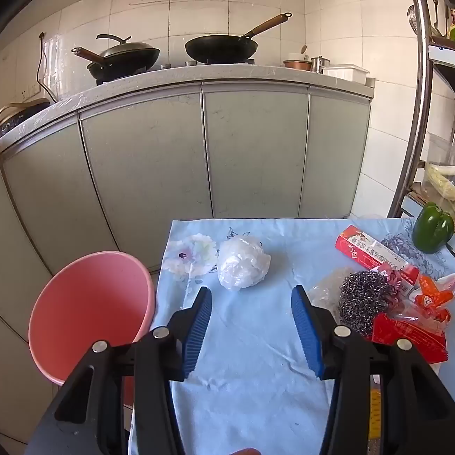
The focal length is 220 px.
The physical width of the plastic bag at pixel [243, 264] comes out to 0.062 m.
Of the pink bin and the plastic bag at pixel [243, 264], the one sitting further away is the pink bin.
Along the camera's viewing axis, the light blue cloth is 0.163 m out.
